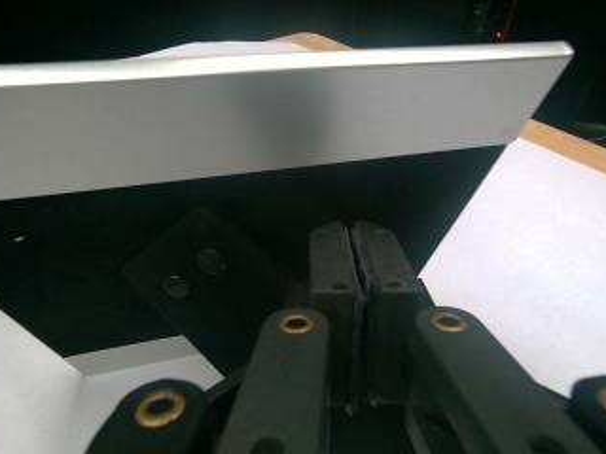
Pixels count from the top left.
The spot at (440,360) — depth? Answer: approx. 6.0 cm
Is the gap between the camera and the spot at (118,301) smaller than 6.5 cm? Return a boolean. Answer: false
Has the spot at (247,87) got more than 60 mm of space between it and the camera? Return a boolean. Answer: true
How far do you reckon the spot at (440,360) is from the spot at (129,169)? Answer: approx. 8.0 cm
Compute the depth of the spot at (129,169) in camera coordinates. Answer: approx. 9.9 cm
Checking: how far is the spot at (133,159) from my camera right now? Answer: approx. 9.6 cm
